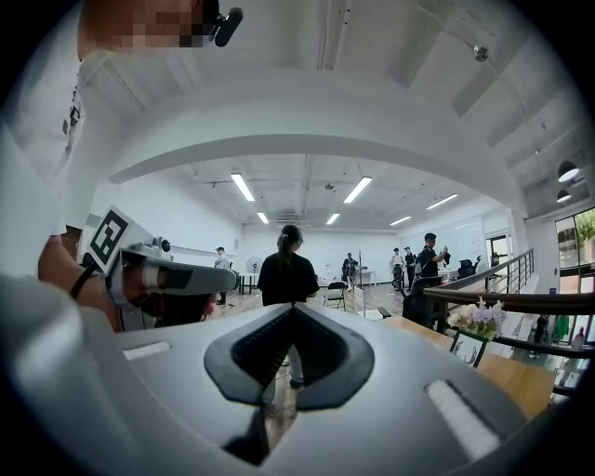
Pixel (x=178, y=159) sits 1004 mm from the camera.
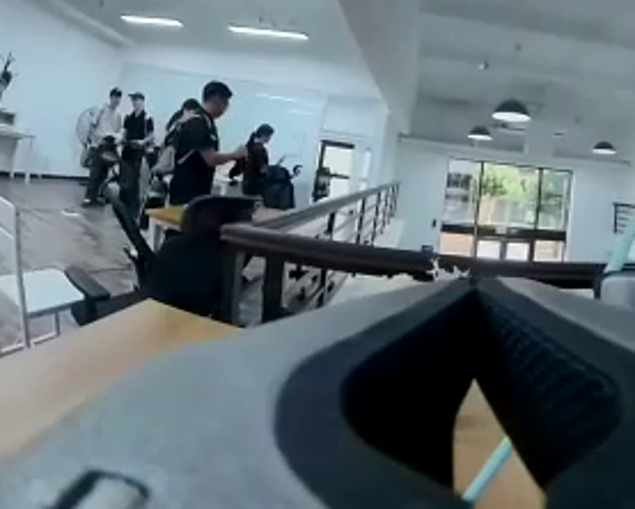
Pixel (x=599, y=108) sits 4715 mm from the camera.
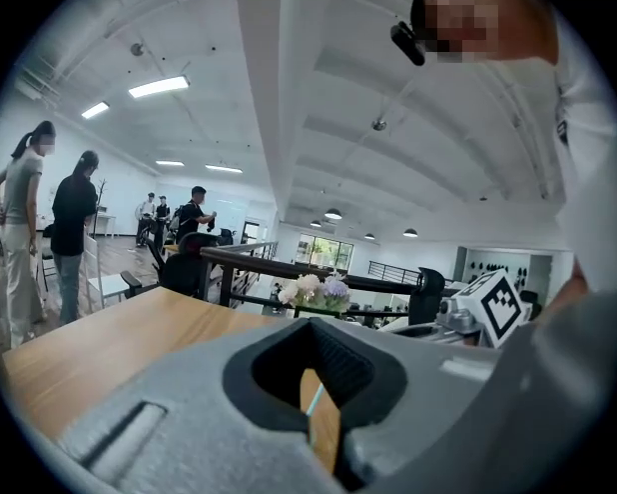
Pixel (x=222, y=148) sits 3868 mm from the camera.
